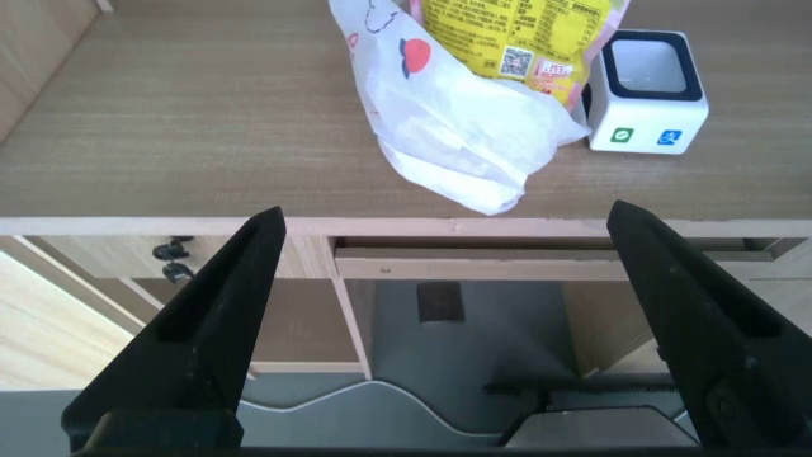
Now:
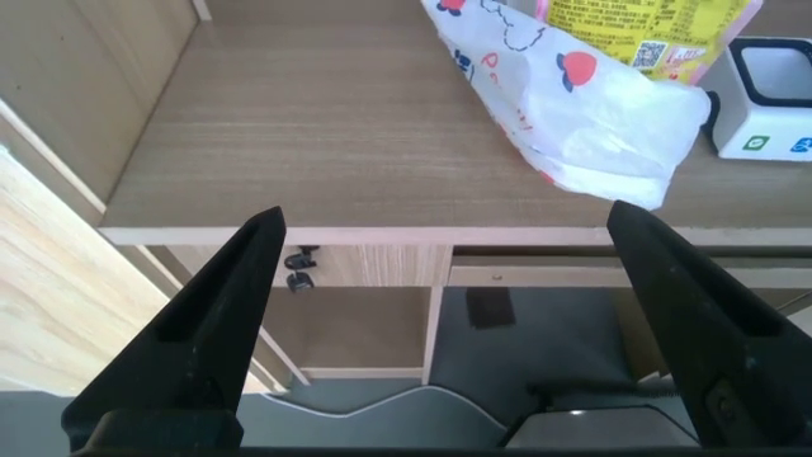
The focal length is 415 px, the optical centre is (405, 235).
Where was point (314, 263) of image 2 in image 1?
[186, 253]
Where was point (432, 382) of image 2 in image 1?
[376, 377]
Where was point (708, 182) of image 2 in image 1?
[579, 173]
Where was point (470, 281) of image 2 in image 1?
[360, 273]
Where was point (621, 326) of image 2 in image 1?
[567, 322]
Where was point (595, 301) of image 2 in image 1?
[545, 297]
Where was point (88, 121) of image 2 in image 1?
out of view
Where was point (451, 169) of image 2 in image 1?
[319, 160]
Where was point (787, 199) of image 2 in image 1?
[654, 191]
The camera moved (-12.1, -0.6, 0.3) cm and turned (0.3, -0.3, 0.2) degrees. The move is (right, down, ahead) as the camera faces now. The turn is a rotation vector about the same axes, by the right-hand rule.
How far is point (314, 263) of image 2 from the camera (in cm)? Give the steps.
In image 1: (186, 253)
Lens distortion: small
Corrected for the turn = (186, 253) rotated by (-0.3, 0.3, -0.2) degrees = (189, 256)
Disparity in x = 189 - 314 = -125 px
Pixels from centre = 189 - 405 = -216 px
Depth = (focal length * move right - pixels from centre * move ahead) / disparity = (415 * (-12.1) - (-216) * 0.3) / (-125) = (-5021.5 - (-64.8)) / (-125) = -4956.7 / (-125) = 39.7 cm
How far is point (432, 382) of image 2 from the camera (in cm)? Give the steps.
In image 1: (376, 377)
Lens distortion: small
Corrected for the turn = (376, 377) rotated by (-0.3, 0.3, -0.2) degrees = (379, 379)
Disparity in x = 379 - 432 = -53 px
Pixels from centre = 379 - 405 = -26 px
Depth = (focal length * move right - pixels from centre * move ahead) / disparity = (415 * (-12.1) - (-26) * 0.3) / (-53) = (-5021.5 - (-7.8)) / (-53) = -5013.7 / (-53) = 94.6 cm
